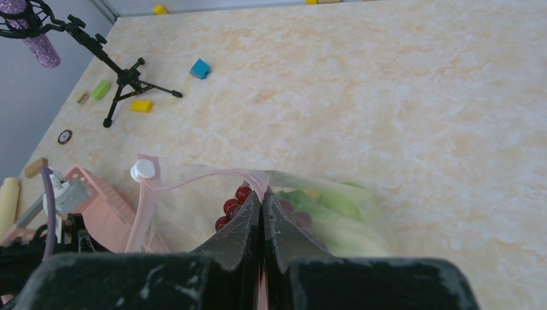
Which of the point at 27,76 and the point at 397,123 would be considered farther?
the point at 27,76

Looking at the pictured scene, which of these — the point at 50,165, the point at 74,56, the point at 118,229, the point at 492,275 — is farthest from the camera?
the point at 74,56

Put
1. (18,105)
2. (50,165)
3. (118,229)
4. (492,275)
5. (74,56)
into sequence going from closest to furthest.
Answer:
(492,275), (118,229), (50,165), (18,105), (74,56)

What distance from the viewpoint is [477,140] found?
414 millimetres

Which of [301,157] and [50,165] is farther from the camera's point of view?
[50,165]

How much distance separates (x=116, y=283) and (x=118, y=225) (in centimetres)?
57.0

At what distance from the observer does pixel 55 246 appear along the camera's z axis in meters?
0.331

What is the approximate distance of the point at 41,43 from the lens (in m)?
0.530

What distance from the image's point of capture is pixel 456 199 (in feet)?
1.276

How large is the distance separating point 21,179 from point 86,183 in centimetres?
26.9

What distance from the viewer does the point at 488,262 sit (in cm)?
34.8

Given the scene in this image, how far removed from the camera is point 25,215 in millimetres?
488

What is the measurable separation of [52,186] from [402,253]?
453mm

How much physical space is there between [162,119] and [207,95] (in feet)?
0.359

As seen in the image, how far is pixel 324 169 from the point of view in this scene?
46.1 centimetres

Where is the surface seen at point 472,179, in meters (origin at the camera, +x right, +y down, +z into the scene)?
(0.273, 0.033, 0.394)

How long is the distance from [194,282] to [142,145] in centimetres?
62.4

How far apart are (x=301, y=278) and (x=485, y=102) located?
52.1 centimetres

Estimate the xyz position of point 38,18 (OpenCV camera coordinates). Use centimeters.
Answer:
(-40.7, -23.7, 49.0)

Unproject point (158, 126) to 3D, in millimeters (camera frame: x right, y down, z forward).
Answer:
(-243, -60, 606)

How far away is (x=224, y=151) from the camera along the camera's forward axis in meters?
0.531

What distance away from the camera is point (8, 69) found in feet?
2.216

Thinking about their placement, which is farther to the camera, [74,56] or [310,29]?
[74,56]
